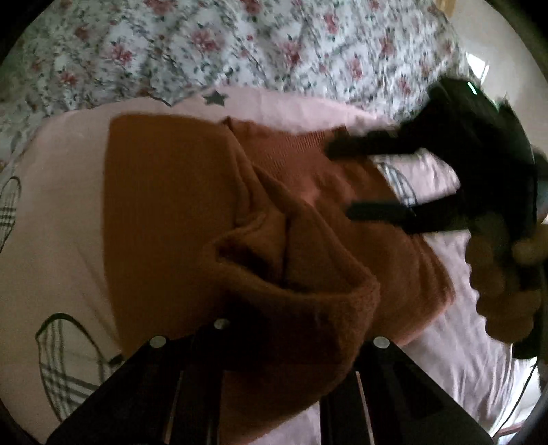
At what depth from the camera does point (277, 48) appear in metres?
0.26

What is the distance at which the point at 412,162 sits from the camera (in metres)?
0.32

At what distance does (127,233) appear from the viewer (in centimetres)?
12.4

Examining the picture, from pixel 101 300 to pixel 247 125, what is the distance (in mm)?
250

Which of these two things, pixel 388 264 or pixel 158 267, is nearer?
pixel 158 267

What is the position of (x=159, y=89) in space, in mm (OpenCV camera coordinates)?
(-200, -252, 280)

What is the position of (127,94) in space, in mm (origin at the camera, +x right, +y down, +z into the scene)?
(-267, -253, 267)

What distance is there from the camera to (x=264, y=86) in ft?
1.07

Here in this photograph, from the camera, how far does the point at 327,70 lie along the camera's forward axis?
307 millimetres

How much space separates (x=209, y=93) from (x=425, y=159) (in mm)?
446

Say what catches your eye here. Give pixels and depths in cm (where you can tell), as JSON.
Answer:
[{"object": "white floral quilt", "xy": [240, 45]}, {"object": "pink bed sheet", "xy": [62, 212]}, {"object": "small rust-brown knit garment", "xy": [178, 205], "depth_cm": 14.2}]

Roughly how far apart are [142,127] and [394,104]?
513 millimetres

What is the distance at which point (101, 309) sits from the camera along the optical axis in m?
0.12

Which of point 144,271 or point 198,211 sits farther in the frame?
point 198,211

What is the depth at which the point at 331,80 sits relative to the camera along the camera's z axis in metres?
0.33

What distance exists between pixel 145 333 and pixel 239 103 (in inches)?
12.71

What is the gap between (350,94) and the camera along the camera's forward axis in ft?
1.17

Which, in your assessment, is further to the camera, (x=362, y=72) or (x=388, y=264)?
(x=362, y=72)
